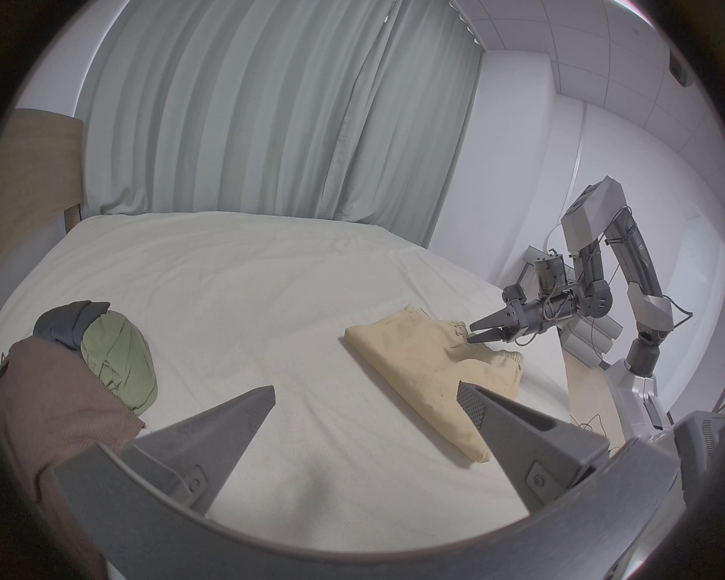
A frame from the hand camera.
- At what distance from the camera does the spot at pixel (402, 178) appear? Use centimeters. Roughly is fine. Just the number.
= 149
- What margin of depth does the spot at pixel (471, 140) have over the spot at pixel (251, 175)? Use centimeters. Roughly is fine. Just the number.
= 71
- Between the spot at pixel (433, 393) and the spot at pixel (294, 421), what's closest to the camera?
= spot at pixel (294, 421)
